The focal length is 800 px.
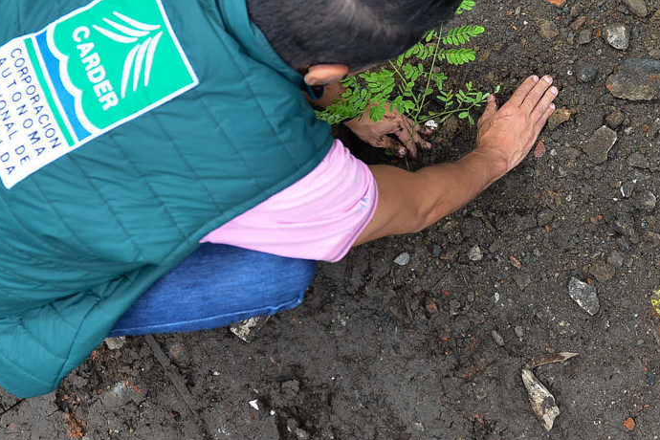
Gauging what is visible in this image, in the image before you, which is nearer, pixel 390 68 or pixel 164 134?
pixel 164 134

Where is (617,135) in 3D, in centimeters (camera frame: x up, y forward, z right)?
(32, 294, 108)

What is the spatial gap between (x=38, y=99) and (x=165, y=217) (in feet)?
1.36

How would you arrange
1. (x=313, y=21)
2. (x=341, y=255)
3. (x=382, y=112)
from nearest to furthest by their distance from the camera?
(x=313, y=21) < (x=341, y=255) < (x=382, y=112)

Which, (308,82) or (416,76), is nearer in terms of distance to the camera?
(308,82)

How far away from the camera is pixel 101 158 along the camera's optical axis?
6.49ft

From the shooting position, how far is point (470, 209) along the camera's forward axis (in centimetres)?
304

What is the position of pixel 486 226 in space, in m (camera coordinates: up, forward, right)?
(-0.02, 3.03, 0.60)

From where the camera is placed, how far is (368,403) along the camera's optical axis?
122 inches

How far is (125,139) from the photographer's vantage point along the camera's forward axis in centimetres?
195

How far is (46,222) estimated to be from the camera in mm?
2083

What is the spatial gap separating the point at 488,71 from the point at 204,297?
4.51ft

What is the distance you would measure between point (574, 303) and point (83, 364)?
74.1 inches

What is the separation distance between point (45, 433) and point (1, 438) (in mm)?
172

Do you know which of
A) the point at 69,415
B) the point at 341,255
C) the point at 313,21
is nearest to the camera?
the point at 313,21

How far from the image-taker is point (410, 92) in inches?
114

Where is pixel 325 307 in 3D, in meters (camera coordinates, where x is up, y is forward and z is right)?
(-0.33, 3.16, -0.01)

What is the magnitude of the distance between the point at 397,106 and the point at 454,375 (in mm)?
1032

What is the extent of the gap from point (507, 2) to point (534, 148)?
58cm

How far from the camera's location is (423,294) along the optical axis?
309 centimetres

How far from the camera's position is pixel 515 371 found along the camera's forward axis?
9.90 feet

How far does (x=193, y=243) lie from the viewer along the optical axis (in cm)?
206

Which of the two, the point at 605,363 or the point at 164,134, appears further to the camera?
the point at 605,363
